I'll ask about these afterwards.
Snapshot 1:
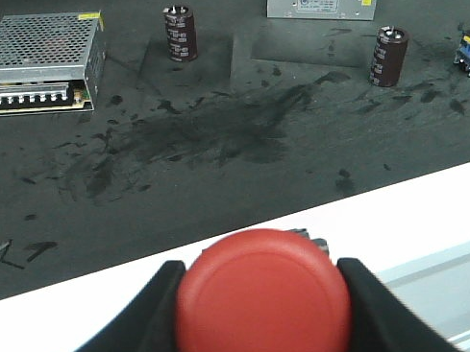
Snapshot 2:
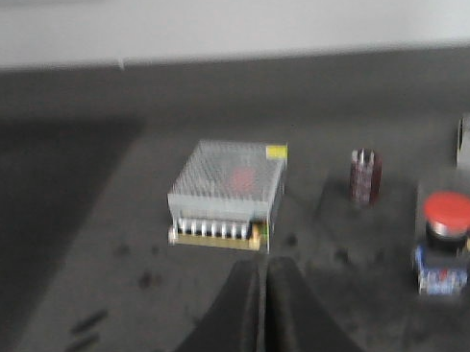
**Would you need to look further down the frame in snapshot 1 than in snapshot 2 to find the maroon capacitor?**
no

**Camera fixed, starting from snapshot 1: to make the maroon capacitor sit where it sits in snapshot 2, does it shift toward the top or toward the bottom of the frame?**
toward the bottom

